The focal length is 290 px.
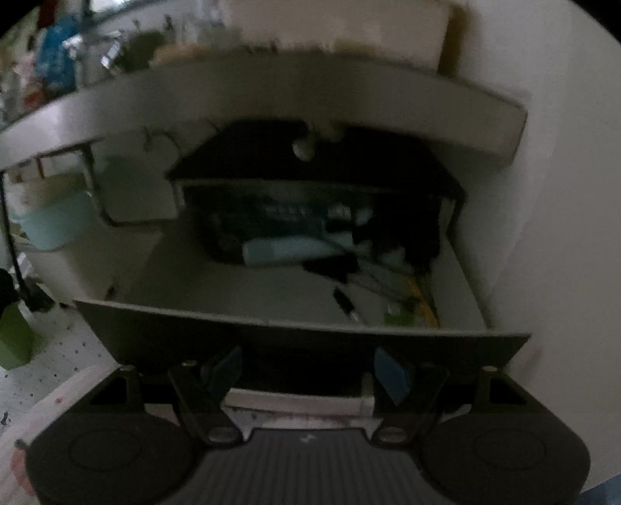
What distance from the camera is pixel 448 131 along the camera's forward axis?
21.0 centimetres

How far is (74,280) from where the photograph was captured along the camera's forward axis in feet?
2.337

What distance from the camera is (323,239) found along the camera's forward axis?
418 mm

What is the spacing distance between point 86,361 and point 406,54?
1212 millimetres

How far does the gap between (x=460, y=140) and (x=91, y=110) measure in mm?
374

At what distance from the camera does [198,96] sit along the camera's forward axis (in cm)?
20.4

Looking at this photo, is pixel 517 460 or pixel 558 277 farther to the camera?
pixel 558 277

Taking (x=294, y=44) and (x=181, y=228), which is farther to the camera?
(x=181, y=228)

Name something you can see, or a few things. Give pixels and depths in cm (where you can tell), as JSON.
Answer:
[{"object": "drawer", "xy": [303, 333]}, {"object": "handle", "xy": [299, 404]}, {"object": "pale blue tube", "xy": [287, 250], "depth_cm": 42.8}]

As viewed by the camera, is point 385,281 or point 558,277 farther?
point 385,281

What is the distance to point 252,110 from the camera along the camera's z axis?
213mm

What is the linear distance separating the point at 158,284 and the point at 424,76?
0.383m

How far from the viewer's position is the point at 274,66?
18.5cm

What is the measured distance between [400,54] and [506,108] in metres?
0.224

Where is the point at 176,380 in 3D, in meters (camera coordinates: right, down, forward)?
(-0.039, 0.028, 0.074)

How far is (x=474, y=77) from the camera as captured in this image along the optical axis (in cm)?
29.7

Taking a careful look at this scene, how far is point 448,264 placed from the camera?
1.228 feet

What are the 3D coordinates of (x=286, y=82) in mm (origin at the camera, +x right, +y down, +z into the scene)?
(-21, -164, 195)
